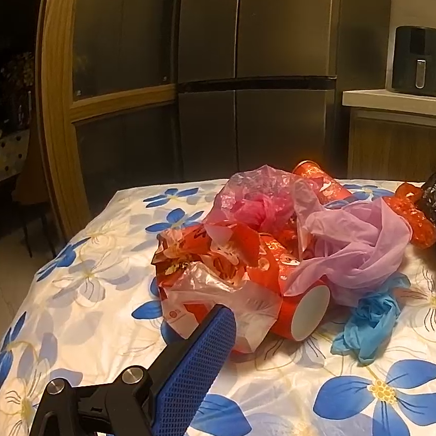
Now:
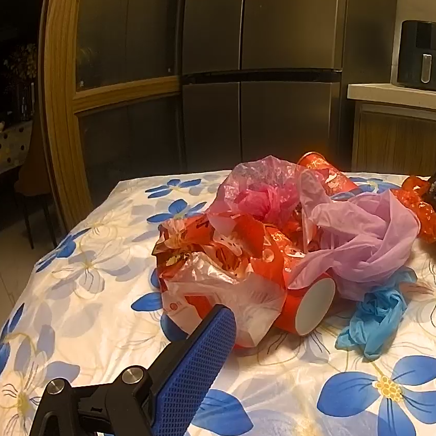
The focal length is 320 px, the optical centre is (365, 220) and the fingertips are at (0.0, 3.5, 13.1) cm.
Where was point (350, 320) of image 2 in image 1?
[345, 326]
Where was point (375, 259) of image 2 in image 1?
[368, 266]
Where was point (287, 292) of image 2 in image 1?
[283, 299]
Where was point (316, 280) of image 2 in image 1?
[311, 287]
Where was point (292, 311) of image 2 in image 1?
[288, 317]
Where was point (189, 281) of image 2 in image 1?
[187, 289]
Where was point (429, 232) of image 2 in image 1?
[421, 239]
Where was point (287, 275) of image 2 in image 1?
[283, 283]
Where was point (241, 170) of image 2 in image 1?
[237, 180]
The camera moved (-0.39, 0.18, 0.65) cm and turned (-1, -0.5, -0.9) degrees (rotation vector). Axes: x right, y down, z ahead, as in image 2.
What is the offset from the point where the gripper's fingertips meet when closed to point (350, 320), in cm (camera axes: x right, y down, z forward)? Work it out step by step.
Match in image 1: (345, 326)
Lens distortion: small
Without the rotation = (345, 326) rotated by (1, 0.5, 0.9) degrees = (346, 319)
Parallax in x = 346 - 350 = -4 px, too small to triangulate
Estimated depth ≈ 25.4 cm
Right of the camera ≈ -1.2 cm
Down from the camera ≈ 8.3 cm
From the fingertips = (right, down, depth) - fingertips = (-1.2, 8.3, 25.4) - (0.0, 3.5, 13.1) = (-1.2, 4.8, 12.3) cm
If I closed now, would that point be between the fingertips? no
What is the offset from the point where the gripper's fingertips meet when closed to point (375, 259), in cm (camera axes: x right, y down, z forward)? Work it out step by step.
Match in image 1: (368, 266)
Lens distortion: small
Without the rotation = (368, 266) rotated by (1, 0.5, 0.9) degrees = (370, 260)
Parallax in x = 370 - 375 = -5 px, too small to triangulate
Estimated depth ≈ 22.8 cm
Right of the camera = (x - centre x) · depth / focal length = (375 - 365) · 22.8 / 320 = 0.7 cm
Down from the camera = (y - centre y) · depth / focal length = (259 - 220) · 22.8 / 320 = 2.8 cm
From the fingertips = (right, down, depth) - fingertips = (0.7, 2.8, 22.8) - (0.0, 3.5, 13.1) = (0.7, -0.7, 9.7) cm
If I closed now, would that point be between the fingertips? no
